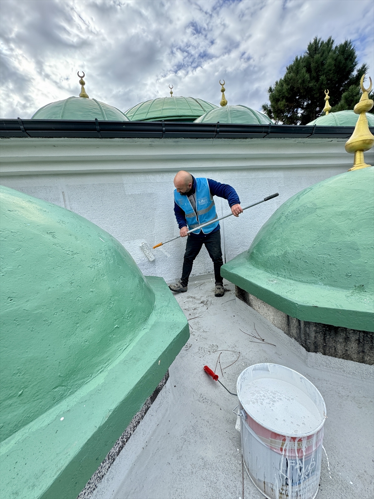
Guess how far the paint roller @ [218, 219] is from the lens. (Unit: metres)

3.16m

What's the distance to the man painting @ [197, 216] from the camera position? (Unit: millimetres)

3308mm

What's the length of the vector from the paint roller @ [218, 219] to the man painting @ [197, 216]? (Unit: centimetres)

30cm

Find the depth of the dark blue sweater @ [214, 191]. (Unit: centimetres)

331cm

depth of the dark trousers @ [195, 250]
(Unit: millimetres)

3443mm

